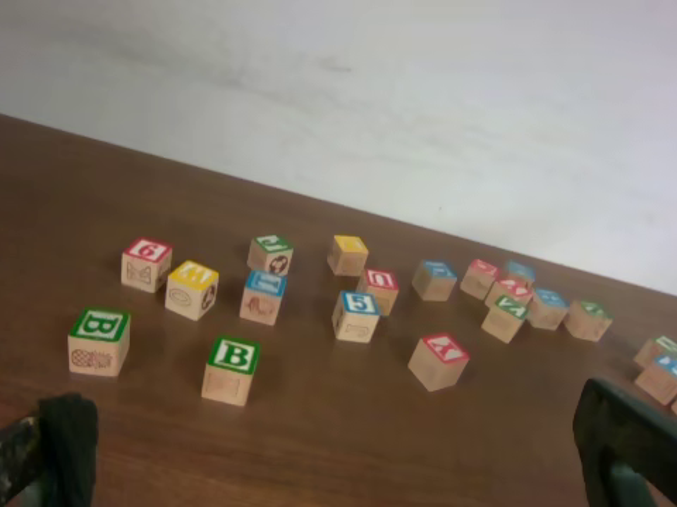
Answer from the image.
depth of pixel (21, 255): 14.5 in.
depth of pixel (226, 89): 22.3 in.
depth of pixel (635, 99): 21.4 in.
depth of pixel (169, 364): 12.4 in.
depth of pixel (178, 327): 13.7 in.
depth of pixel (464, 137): 22.7 in.
